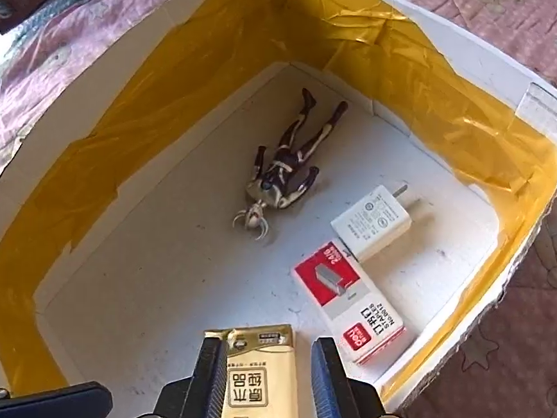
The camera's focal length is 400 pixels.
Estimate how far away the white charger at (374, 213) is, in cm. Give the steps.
Actual size ~ 3.3 cm
Edges: (362, 197), (394, 240)
Size in the image = sqrt((394 - 362)**2 + (240 - 197)**2) = 54 px
Distance = focal length * actual size / size in the image = 400 * 3.3 / 54 = 24.4 cm
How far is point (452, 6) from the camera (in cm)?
29.7
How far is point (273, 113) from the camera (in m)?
0.301
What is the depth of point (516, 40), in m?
0.271
